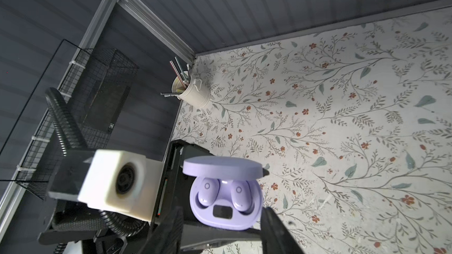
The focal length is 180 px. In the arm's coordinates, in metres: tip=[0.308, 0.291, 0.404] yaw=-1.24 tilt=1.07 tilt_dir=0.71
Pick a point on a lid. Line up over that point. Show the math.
Lid: at (222, 167)
Spot straight below the gripper: (256, 217)
Gap right in the image ≈ -0.007 m
Gap up in the image ≈ 0.027 m
Image right, in the arm's axes = (cos(yaw), sin(yaw)) = (cos(-1.24), sin(-1.24)) = (0.325, -0.946)
Image up, in the arm's axes = (-sin(yaw), cos(yaw)) = (0.946, 0.325)
Move = gap right × image right + gap up × image up = -0.007 × (0.325, -0.946) + 0.027 × (0.946, 0.325) = (0.023, 0.015) m
Goal = tip + move = (0.308, 0.291) + (0.023, 0.015) = (0.331, 0.306) m
Distance to move = √(0.023² + 0.015²) = 0.027 m
Lined up before moving (within 0.02 m)? 0.027 ≥ 0.02, so no
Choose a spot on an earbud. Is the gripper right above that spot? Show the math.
Earbud: at (240, 187)
Spot straight below the gripper: (256, 217)
Gap right in the image ≈ -0.006 m
Gap up in the image ≈ 0.018 m
Image right, in the arm's axes = (cos(yaw), sin(yaw)) = (cos(-1.24), sin(-1.24)) = (0.325, -0.946)
Image up, in the arm's axes = (-sin(yaw), cos(yaw)) = (0.946, 0.325)
Move = gap right × image right + gap up × image up = -0.006 × (0.325, -0.946) + 0.018 × (0.946, 0.325) = (0.015, 0.012) m
Goal = tip + move = (0.308, 0.291) + (0.015, 0.012) = (0.323, 0.303) m
Distance to move = √(0.015² + 0.012²) = 0.019 m
Lined up (within 0.02 m)? 0.019 < 0.02, so yes
